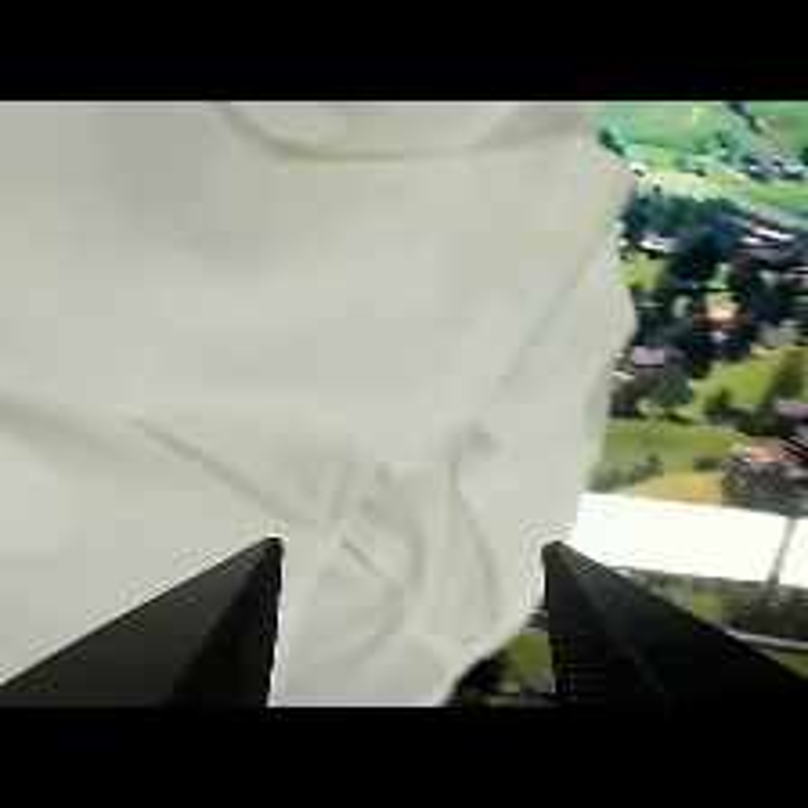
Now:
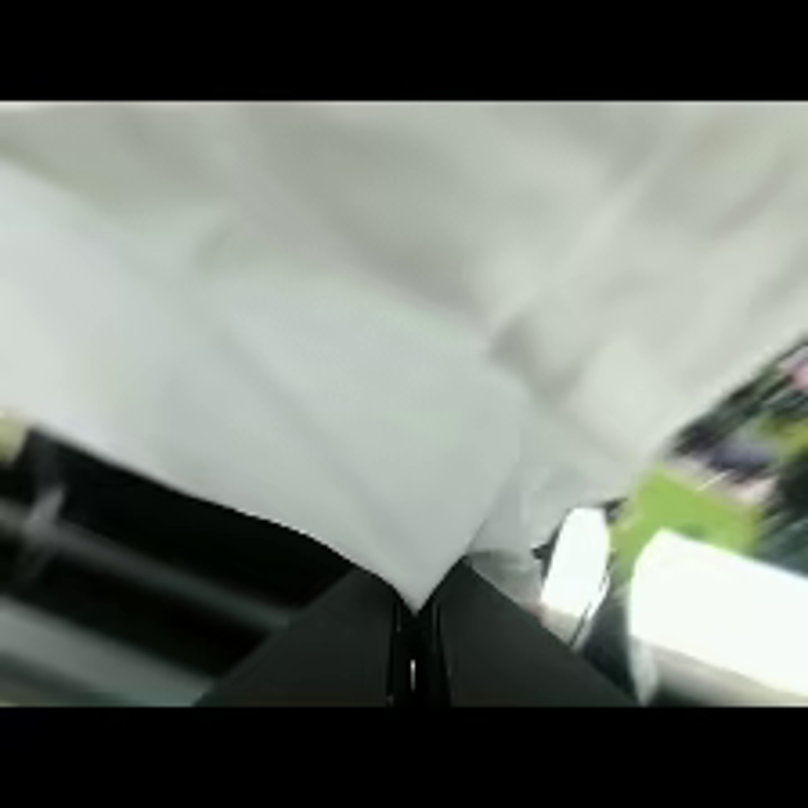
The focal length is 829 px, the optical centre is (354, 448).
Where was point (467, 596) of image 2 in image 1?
on the gripper
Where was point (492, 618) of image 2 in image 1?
on the gripper
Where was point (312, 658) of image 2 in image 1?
on the gripper
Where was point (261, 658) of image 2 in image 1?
on the gripper
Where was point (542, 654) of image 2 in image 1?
on the gripper
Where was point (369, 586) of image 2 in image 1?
on the gripper
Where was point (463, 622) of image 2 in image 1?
on the gripper
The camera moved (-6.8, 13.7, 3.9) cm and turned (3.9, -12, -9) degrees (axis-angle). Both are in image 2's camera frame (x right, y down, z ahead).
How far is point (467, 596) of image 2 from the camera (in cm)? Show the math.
Match in image 1: it moves with the camera, so can't triangulate
Depth ~ 14.0 cm
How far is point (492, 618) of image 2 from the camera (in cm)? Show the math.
Match in image 1: it moves with the camera, so can't triangulate
Depth ~ 13.1 cm
